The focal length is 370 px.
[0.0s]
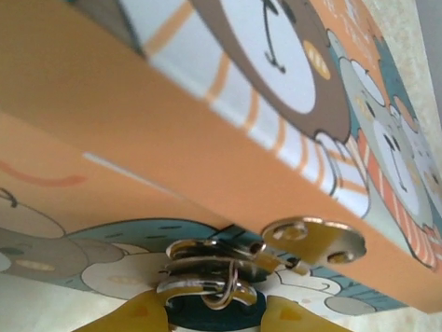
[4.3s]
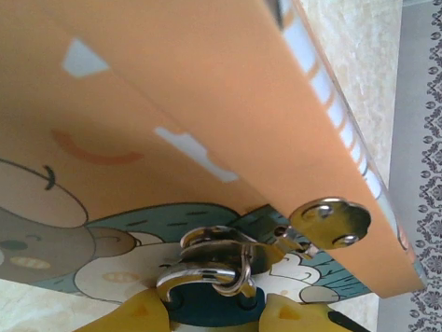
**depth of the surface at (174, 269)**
approximately 3.0 inches

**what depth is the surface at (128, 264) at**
approximately 3.4 inches

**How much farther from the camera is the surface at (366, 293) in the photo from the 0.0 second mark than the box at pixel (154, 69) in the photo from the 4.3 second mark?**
2.4 inches

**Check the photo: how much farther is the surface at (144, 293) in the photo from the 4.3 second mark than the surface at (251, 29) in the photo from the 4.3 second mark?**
approximately 2.1 inches

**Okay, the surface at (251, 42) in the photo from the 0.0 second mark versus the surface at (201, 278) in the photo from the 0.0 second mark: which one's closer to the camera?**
the surface at (251, 42) in the photo from the 0.0 second mark

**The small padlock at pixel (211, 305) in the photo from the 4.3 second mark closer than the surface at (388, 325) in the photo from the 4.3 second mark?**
yes

